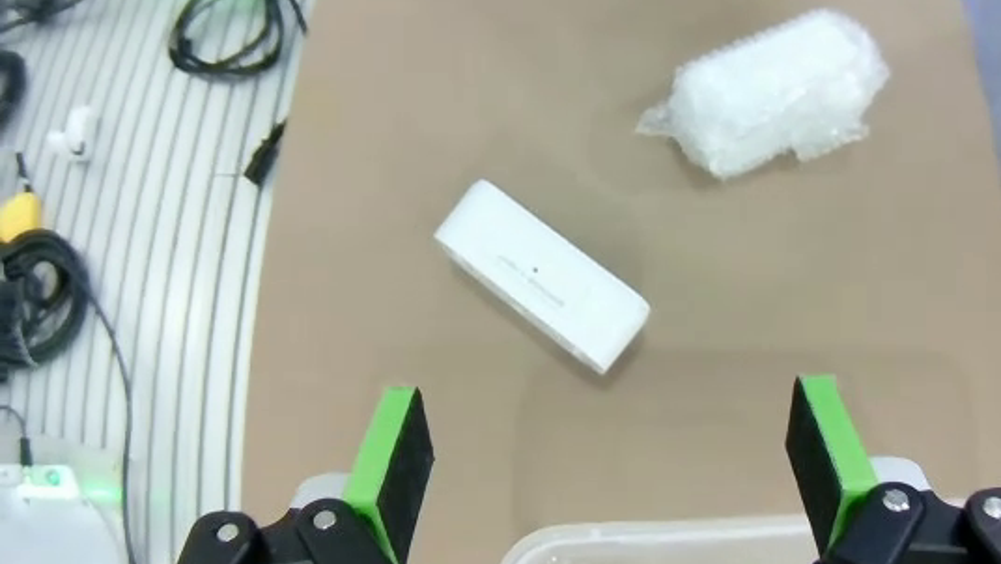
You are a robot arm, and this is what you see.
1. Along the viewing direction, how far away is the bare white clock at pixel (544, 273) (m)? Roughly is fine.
0.40 metres
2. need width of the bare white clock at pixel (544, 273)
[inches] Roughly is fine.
2 inches
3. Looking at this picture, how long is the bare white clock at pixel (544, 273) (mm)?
132 millimetres
